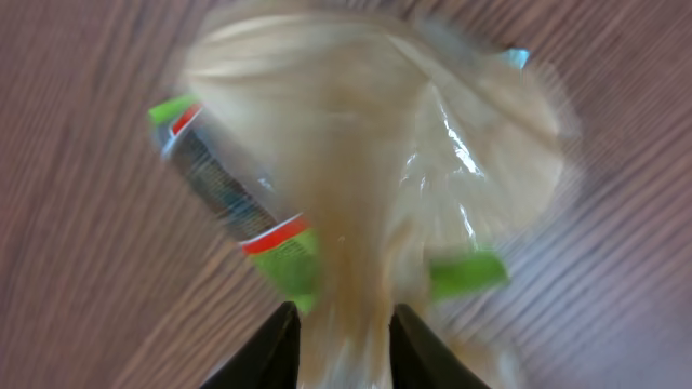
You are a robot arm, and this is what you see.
to line up with the green bag at (283, 259), should the gripper go left or right?
Answer: Left.
For the packet at (368, 141) to reach the green bag at (283, 259), which vertical direction in the image does it need to move?
Answer: Down.
Will the fingertips go beyond the green bag at (283, 259) if the gripper is pushed forward 0.27 metres?
Answer: Yes.
Is the packet at (368, 141) over to the right of my hand?
Answer: Yes.
Quick check: if the gripper pushes 0.3 metres straight ahead, do the fingertips stop short of the packet at (368, 141)?
Answer: No.
